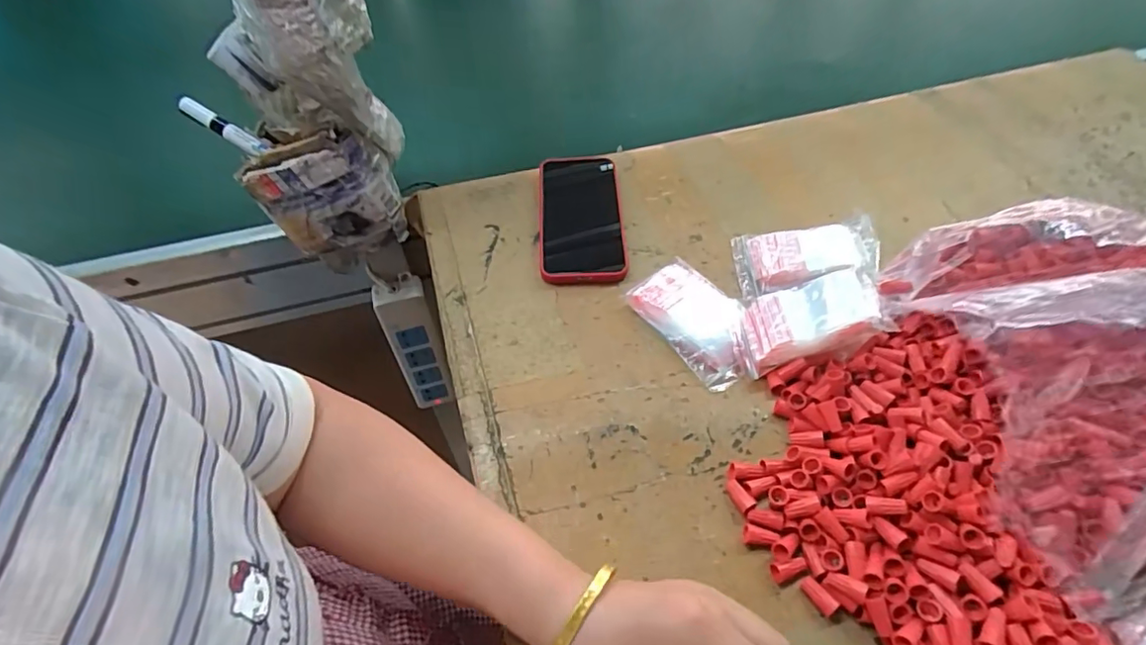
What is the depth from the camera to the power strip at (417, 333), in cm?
70.3
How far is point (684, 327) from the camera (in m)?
0.460
